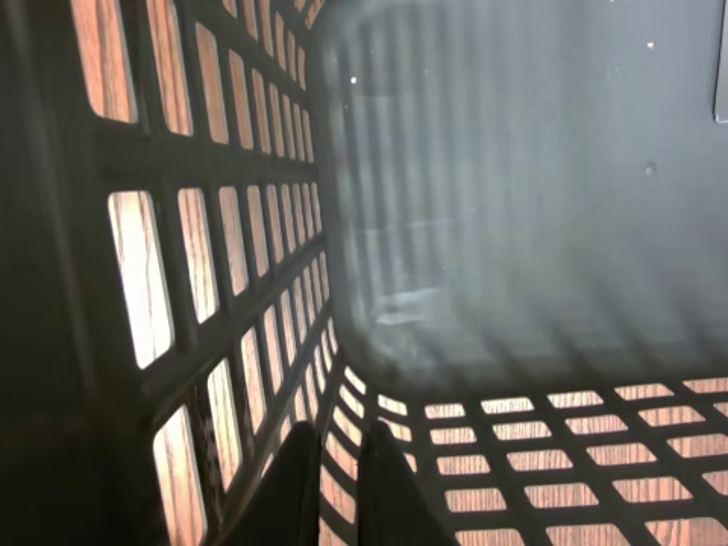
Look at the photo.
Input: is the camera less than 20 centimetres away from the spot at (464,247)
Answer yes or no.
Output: No
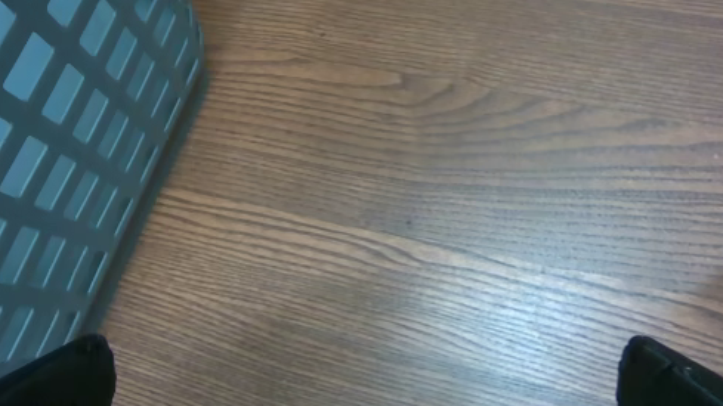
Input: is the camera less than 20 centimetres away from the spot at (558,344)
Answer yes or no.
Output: No
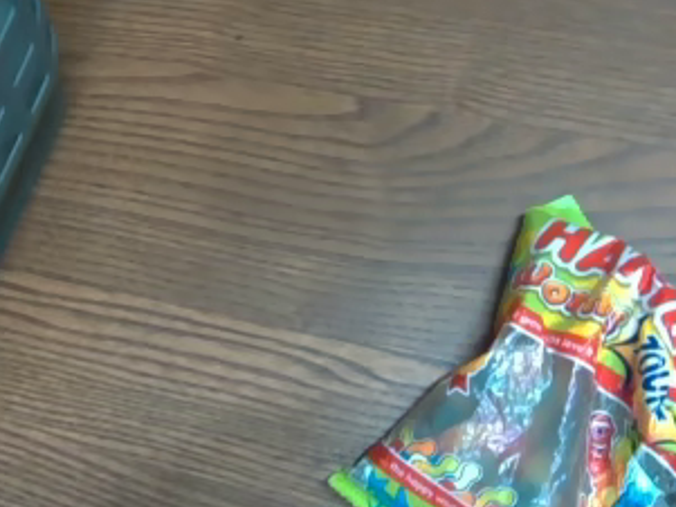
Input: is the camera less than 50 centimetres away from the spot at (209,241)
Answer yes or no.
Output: Yes
